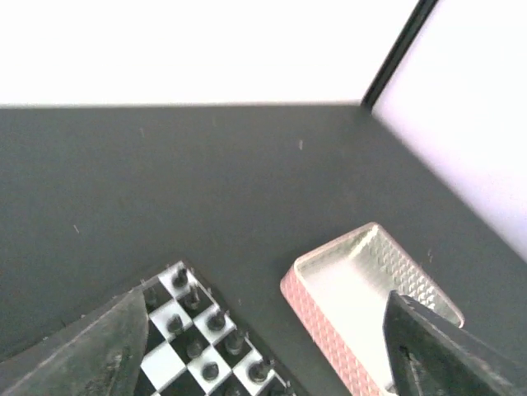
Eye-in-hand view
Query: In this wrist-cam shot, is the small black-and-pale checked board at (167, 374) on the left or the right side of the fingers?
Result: left
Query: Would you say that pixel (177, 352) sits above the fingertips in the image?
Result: no
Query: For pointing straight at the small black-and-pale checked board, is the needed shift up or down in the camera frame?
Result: down
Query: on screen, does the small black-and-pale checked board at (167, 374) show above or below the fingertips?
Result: below
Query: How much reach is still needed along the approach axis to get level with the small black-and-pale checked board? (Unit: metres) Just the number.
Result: 0.124
